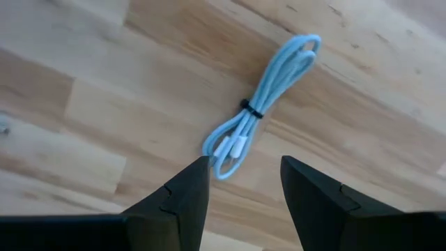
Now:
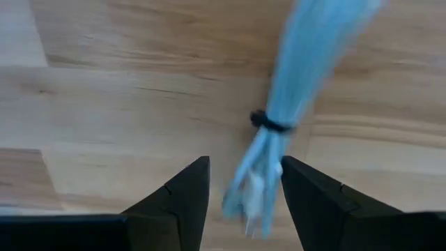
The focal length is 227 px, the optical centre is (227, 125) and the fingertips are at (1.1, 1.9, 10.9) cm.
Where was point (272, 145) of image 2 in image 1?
[244, 125]
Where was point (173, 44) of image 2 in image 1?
[209, 48]
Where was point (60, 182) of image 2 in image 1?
[74, 108]
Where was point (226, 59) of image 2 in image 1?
[235, 68]
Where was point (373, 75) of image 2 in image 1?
[303, 106]
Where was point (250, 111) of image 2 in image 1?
[238, 100]
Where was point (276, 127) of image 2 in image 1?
[253, 112]
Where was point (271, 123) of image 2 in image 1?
[251, 109]
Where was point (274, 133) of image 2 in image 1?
[250, 115]
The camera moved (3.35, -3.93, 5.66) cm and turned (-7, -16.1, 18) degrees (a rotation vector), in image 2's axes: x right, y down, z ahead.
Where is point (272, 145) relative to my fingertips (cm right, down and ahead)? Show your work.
In image 1: (244, 125)
Lens distortion: small
With the camera's turn undone = (244, 125) rotated by (7, 16.1, -18) degrees = (305, 80)
Disparity in y = 80 − 145 = -65 px
Pixels from centre = 80 − 125 = -45 px
Depth = (focal length × move down − pixels from centre × move ahead) ÷ disparity = (227 × (-3.93) − (-45) × 5.66) ÷ (-65) = (-892.11 − (-254.7)) ÷ (-65) = -637.41 ÷ (-65) = 9.8 cm
Right of the camera = (x − centre x) × depth ÷ focal length = (272 − 227) × 9.8 ÷ 227 = 1.9 cm
Down from the camera = (y − centre y) × depth ÷ focal length = (145 − 125) × 9.8 ÷ 227 = 0.9 cm
Offset = (right, down, depth) − fingertips = (1.9, 0.9, 9.8) − (1.1, 1.9, 10.9) = (0.8, -1.0, -1.1) cm
Would closing now pinch that exact spot? maybe
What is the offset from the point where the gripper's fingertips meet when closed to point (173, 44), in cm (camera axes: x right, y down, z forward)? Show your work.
In image 1: (209, 48)
Lens distortion: small
With the camera's turn undone = (209, 48) rotated by (7, 16.1, -18) degrees = (244, 15)
Disparity in x = 244 − 173 = 71 px
Pixels from centre = 244 − 227 = 17 px
Depth = (focal length × move right − pixels from centre × move ahead) ÷ disparity = (227 × 3.35 − 17 × 5.66) ÷ 71 = (760.45 − 96.22) ÷ 71 = 664.23 ÷ 71 = 9.4 cm
Right of the camera = (x − centre x) × depth ÷ focal length = (173 − 227) × 9.4 ÷ 227 = -2.2 cm
Down from the camera = (y − centre y) × depth ÷ focal length = (44 − 125) × 9.4 ÷ 227 = -3.4 cm
Offset = (right, down, depth) − fingertips = (-2.2, -3.4, 9.4) − (1.1, 1.9, 10.9) = (-3.3, -5.3, -1.5) cm
Would closing now pinch that exact spot? no
